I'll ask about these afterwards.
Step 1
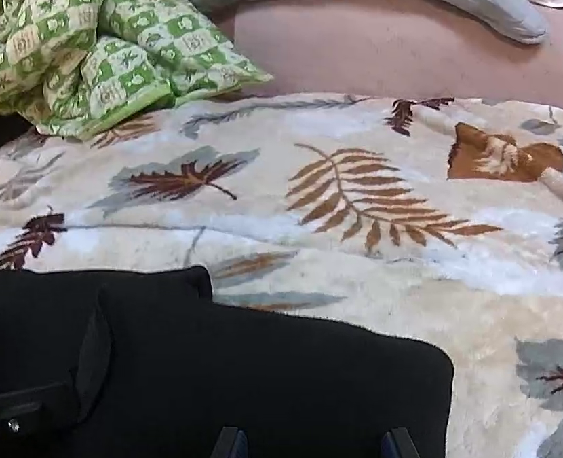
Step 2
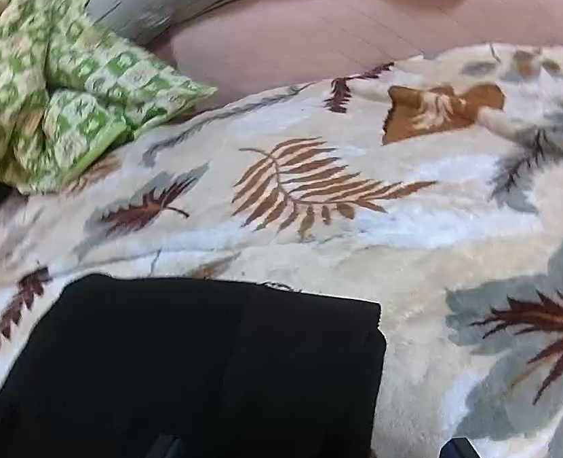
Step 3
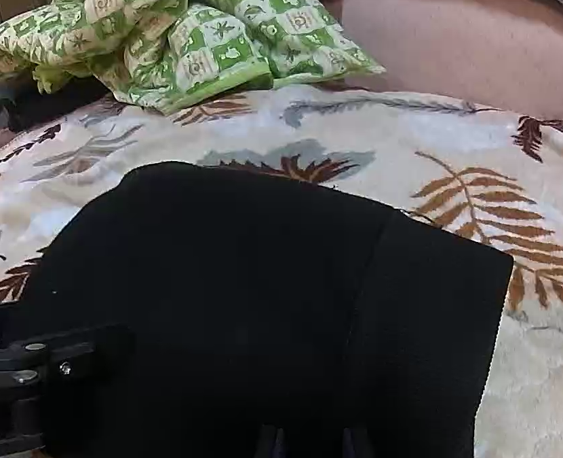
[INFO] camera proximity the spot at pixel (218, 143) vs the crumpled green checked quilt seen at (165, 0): The spot at pixel (218, 143).
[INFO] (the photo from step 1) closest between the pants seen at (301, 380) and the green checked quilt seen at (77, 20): The pants.
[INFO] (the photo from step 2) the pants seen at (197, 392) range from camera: 15.0cm.
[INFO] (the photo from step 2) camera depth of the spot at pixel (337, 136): 39.3cm.
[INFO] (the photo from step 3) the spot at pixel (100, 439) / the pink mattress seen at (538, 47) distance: 58.4cm.
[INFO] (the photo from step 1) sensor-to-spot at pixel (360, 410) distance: 13.1cm.
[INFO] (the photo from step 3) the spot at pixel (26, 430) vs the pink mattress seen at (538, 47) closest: The spot at pixel (26, 430).
